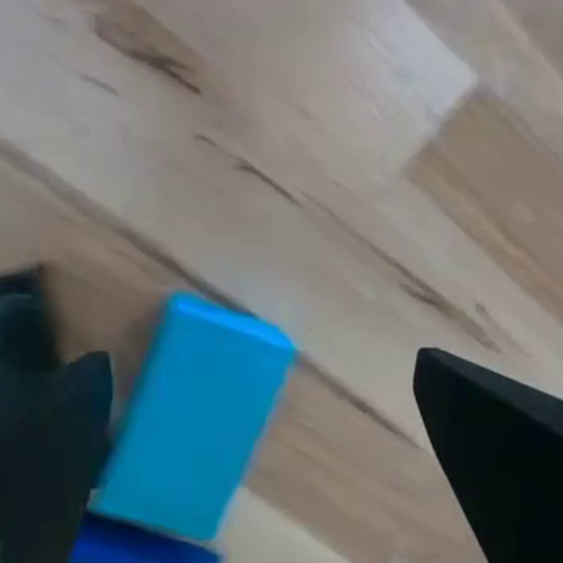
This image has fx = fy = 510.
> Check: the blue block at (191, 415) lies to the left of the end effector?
Yes.
